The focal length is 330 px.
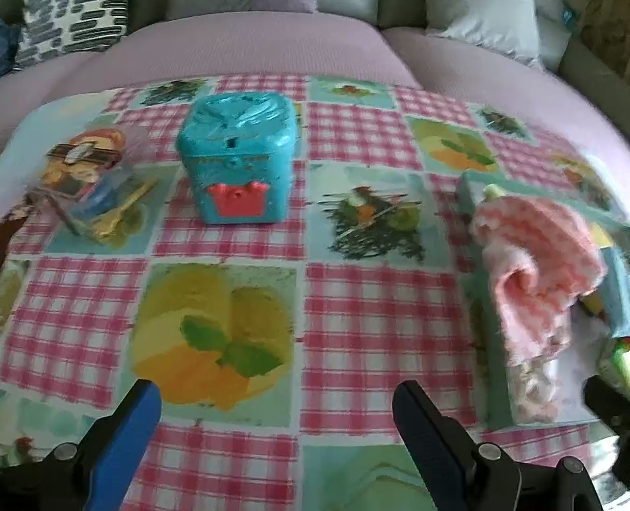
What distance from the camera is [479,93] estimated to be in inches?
20.76

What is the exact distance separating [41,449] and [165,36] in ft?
2.71

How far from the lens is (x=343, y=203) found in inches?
11.41

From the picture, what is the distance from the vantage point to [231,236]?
260 mm

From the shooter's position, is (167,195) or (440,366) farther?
(167,195)

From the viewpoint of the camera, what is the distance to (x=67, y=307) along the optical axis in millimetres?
206

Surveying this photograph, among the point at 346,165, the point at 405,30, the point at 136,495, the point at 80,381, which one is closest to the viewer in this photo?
the point at 136,495

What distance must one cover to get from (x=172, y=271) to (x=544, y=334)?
27.3cm

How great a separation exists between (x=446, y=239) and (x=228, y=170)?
0.19 metres

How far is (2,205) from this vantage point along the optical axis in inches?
10.30

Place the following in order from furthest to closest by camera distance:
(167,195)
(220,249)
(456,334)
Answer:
(167,195) > (220,249) > (456,334)

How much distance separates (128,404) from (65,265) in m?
0.22

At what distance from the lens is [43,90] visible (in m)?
0.52

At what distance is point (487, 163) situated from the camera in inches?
14.17

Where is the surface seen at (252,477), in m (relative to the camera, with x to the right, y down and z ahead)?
(-0.033, 0.126, 0.156)

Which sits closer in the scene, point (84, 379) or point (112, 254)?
point (84, 379)

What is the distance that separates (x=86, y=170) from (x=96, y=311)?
116mm

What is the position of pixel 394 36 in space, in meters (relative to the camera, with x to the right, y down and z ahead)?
(0.243, -0.628, 0.780)

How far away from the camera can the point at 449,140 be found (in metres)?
0.38

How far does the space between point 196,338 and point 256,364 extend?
0.04m

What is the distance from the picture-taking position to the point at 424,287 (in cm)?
24.7

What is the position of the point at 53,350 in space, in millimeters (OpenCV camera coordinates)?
(-195, 66, 183)

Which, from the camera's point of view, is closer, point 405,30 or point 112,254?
point 112,254
